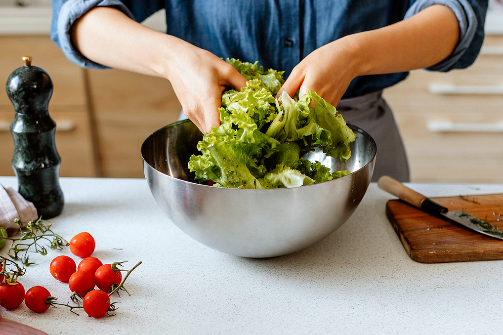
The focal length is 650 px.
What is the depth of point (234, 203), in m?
0.713
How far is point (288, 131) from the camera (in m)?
0.765
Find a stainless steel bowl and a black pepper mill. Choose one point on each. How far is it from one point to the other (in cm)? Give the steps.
Stainless steel bowl: at (252, 206), depth ≈ 71.3 cm
Black pepper mill: at (34, 140), depth ≈ 87.7 cm
Gap in the image plane ≈ 30.7 cm
Depth gap = 87.7 − 71.3 = 16.4 cm
Total distance = √(gap in the image plane² + depth gap²) = √(30.7² + 16.4²) = 34.8 cm
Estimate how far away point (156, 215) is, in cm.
91.7
